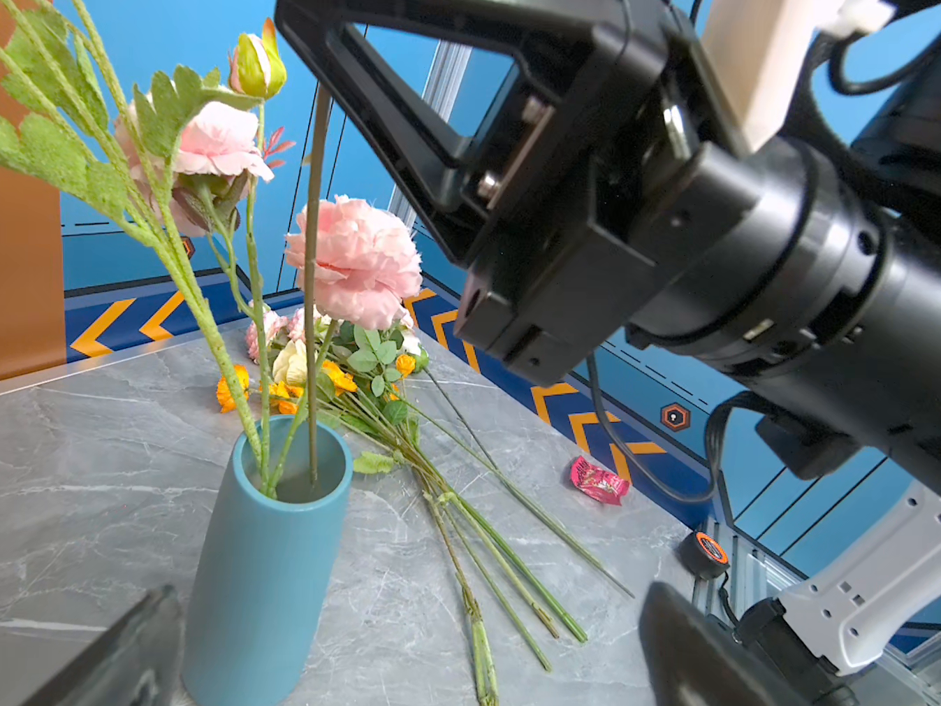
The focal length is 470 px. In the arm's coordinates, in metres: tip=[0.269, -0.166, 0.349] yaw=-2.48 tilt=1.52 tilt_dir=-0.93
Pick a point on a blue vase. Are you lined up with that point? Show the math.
Blue vase: pixel (268, 569)
Spot straight below the gripper: below the picture
Gap right in the picture ≈ -0.028 m
Gap up in the picture ≈ 0.118 m
Picture right, in the arm's axes = (cos(yaw), sin(yaw)) = (cos(-2.48), sin(-2.48)) = (-0.789, -0.614)
Picture up, in the arm's axes = (-sin(yaw), cos(yaw)) = (0.614, -0.789)
Move = gap right × picture right + gap up × picture up = -0.028 × (-0.789, -0.614) + 0.118 × (0.614, -0.789) = (0.095, -0.076) m
Target = tip + move = (0.269, -0.166) + (0.095, -0.076) = (0.364, -0.242) m
Length of the move = √(0.095² + (-0.076)²) = 0.122 m
Lined up (within 0.02 m)? 0.122 ≥ 0.02, so no
